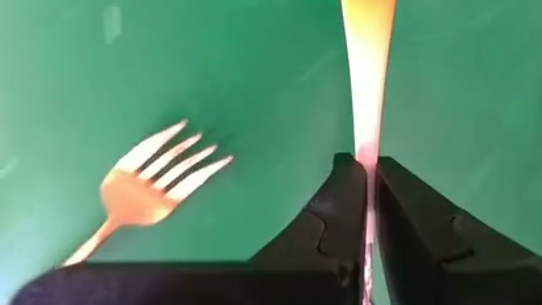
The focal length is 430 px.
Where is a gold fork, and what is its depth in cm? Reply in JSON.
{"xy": [139, 198], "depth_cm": 16.3}
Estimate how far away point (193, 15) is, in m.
0.135
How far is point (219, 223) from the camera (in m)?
0.169
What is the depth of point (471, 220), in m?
0.070
